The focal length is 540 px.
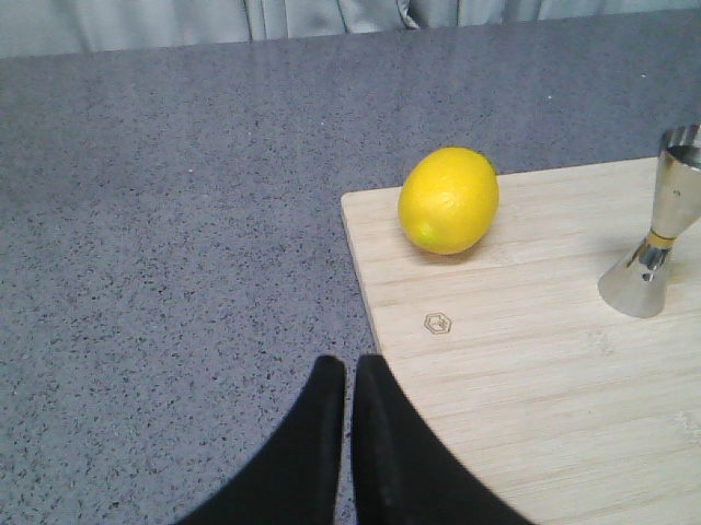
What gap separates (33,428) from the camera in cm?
31.1

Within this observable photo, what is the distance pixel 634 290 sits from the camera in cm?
34.7

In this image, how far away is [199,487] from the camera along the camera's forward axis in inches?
11.38

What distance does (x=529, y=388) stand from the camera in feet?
1.03

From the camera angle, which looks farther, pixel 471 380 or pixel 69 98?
pixel 69 98

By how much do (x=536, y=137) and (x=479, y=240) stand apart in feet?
0.69

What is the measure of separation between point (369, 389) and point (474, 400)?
22.9 cm

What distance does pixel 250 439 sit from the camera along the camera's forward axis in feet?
1.01

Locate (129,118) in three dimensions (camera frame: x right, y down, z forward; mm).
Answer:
(-221, -122, 543)

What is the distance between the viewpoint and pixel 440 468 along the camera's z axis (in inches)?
2.93

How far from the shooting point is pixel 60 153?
50.0 centimetres

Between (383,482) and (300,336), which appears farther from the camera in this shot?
(300,336)

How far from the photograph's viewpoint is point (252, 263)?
1.327ft

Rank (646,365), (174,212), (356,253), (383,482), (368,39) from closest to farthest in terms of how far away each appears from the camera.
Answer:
(383,482), (646,365), (356,253), (174,212), (368,39)

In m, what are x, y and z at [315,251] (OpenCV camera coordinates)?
(-0.027, 0.008, 0.414)

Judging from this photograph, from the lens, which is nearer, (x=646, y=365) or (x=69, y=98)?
(x=646, y=365)

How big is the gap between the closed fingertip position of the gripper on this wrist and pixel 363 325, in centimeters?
25.0

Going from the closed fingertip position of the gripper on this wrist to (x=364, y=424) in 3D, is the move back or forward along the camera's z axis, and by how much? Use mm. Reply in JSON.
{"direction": "back", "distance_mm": 22}

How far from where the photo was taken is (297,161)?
1.630 feet

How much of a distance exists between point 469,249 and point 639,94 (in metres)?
0.34

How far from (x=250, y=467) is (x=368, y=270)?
30.3cm

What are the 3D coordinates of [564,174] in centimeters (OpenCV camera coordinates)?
(18.0, -5.6, 45.9)

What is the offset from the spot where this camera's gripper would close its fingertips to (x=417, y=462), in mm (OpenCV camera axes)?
(10, -2, -41)

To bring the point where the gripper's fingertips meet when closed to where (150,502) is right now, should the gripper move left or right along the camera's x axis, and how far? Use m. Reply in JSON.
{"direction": "left", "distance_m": 0.104}

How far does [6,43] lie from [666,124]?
2.362ft

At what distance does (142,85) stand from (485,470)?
1.689ft

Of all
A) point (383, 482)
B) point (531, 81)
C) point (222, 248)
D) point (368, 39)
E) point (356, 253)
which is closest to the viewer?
point (383, 482)
